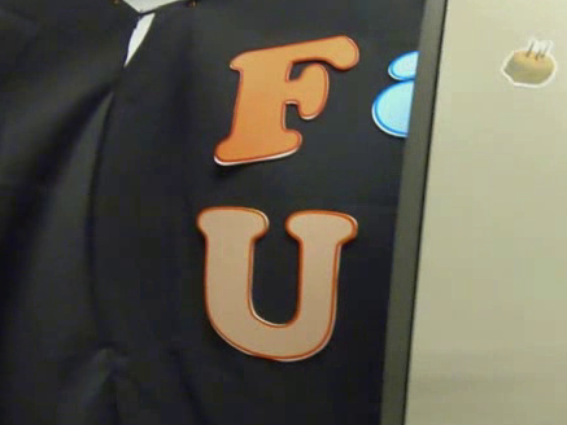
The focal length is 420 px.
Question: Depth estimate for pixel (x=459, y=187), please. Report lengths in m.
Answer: 0.253 metres, roughly.

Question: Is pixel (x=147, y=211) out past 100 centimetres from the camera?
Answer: Nope.

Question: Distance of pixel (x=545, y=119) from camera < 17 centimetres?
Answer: Nope.

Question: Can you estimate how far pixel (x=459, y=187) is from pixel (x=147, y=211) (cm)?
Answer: They're about 73.9 centimetres apart.

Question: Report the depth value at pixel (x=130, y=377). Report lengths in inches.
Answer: I'd estimate 31.8 inches.

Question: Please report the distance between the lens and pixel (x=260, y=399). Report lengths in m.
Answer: Roughly 0.744 metres from the viewpoint.

